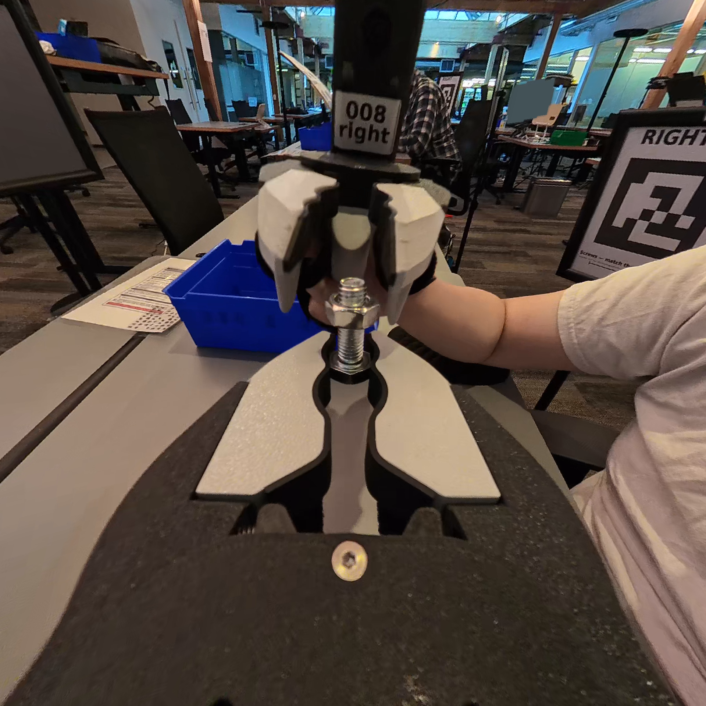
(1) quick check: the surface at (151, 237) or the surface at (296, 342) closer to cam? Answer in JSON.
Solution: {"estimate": "surface at (296, 342)"}
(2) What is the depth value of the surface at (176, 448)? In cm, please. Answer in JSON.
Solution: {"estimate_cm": 7.2}
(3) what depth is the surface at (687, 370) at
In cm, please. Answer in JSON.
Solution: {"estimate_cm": 25.4}
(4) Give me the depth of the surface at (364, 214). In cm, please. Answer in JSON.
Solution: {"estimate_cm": 18.0}
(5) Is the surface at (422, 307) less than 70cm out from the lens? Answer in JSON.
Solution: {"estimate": true}
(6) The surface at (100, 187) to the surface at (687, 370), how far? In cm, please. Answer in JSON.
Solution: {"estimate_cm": 588.5}
